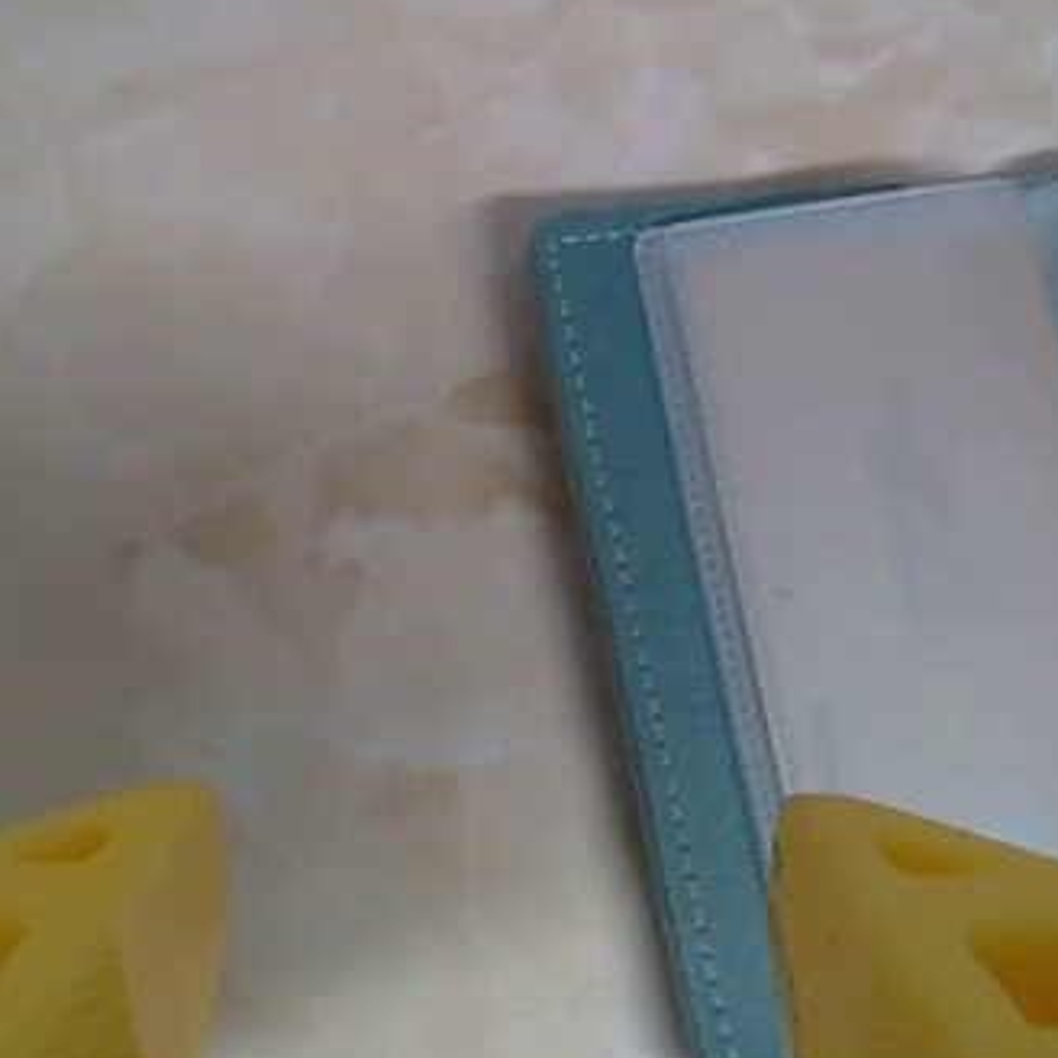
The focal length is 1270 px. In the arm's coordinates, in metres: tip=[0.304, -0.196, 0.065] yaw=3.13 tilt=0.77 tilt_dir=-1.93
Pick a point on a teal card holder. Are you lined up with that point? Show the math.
Teal card holder: pixel (685, 701)
Going straight down, the gripper lands at: (352, 807)
Error right in the picture ≈ 0.036 m
Error up in the picture ≈ 0.011 m
Picture right, in the arm's axes = (cos(yaw), sin(yaw)) = (cos(3.13), sin(3.13)) = (-1.000, 0.012)
Picture up, in the arm's axes = (-sin(yaw), cos(yaw)) = (-0.012, -1.000)
Move = error right × picture right + error up × picture up = 0.036 × (-1.000, 0.012) + 0.011 × (-0.012, -1.000) = (-0.036, -0.011) m
Goal = tip + move = (0.304, -0.196) + (-0.036, -0.011) = (0.268, -0.207) m
Distance to move = √((-0.036)² + (-0.011)²) = 0.038 m
Lined up (within 0.02 m)? 0.038 ≥ 0.02, so no
